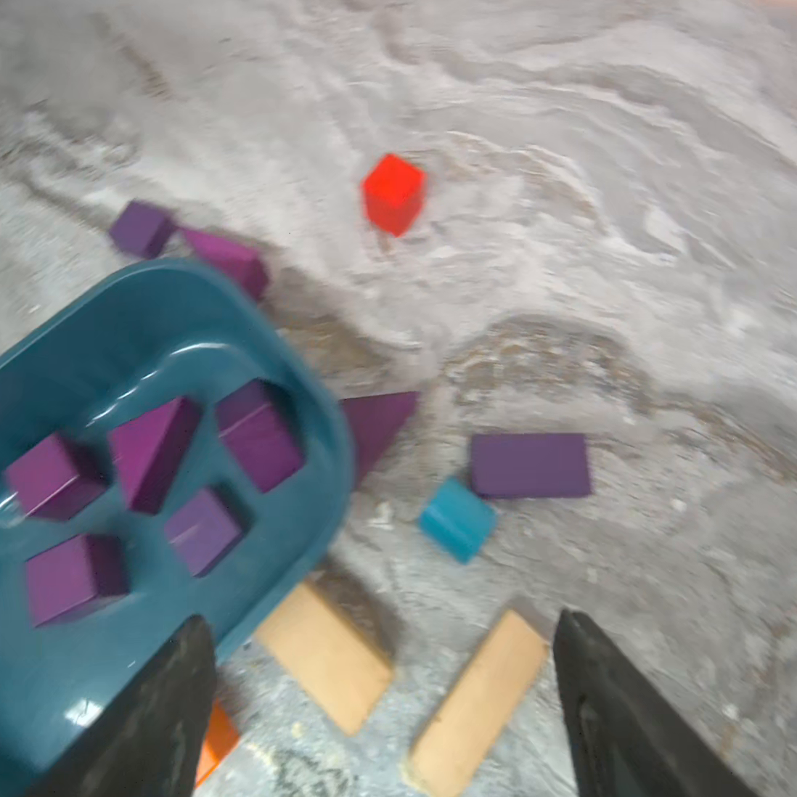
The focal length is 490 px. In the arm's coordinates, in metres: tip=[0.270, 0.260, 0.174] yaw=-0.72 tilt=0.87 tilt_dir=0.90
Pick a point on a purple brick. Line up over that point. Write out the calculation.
Purple brick: at (523, 467)
Spot straight below the gripper: (412, 610)
Gap right in the image ~ 0.058 m
Gap up in the image ~ 0.064 m
Image right, in the arm's axes = (cos(yaw), sin(yaw)) = (cos(-0.72), sin(-0.72)) = (0.752, -0.659)
Image up, in the arm's axes = (-sin(yaw), cos(yaw)) = (0.659, 0.752)
Move = gap right * image right + gap up * image up = 0.058 * (0.752, -0.659) + 0.064 * (0.659, 0.752) = (0.086, 0.010) m
Goal = tip + move = (0.270, 0.260) + (0.086, 0.010) = (0.356, 0.270) m
Length of the move = sqrt(0.086**2 + 0.010**2) = 0.087 m
Lined up already (within 0.02 m)? 0.087 >= 0.02, so no
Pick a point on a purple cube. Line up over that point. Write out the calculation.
Purple cube: at (78, 578)
Spot straight below the gripper: (412, 610)
Gap right in the image ~ -0.155 m
Gap up in the image ~ 0.012 m
Image right, in the arm's axes = (cos(yaw), sin(yaw)) = (cos(-0.72), sin(-0.72)) = (0.752, -0.659)
Image up, in the arm's axes = (-sin(yaw), cos(yaw)) = (0.659, 0.752)
Move = gap right * image right + gap up * image up = -0.155 * (0.752, -0.659) + 0.012 * (0.659, 0.752) = (-0.109, 0.111) m
Goal = tip + move = (0.270, 0.260) + (-0.109, 0.111) = (0.161, 0.371) m
Length of the move = sqrt((-0.109)**2 + 0.111**2) = 0.156 m
Lined up already (within 0.02 m)? 0.156 >= 0.02, so no
